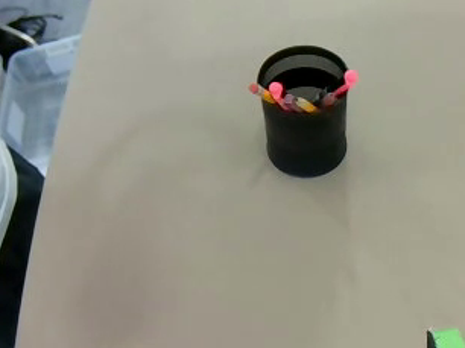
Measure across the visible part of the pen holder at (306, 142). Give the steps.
True span ≈ 12.3 cm
Edges: (300, 47), (307, 176)
Span in pixels = √((307 - 300)² + (176 - 47)²) = 129 px
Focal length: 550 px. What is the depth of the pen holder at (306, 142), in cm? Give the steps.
Distance = focal length × true span / span in pixels = 550 × 12.3 / 129 = 52.4 cm
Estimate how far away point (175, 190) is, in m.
0.55
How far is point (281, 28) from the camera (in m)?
0.65
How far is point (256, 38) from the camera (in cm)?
64.5
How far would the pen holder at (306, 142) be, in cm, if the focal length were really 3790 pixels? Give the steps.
Distance = focal length × true span / span in pixels = 3790 × 12.3 / 129 = 361.4 cm
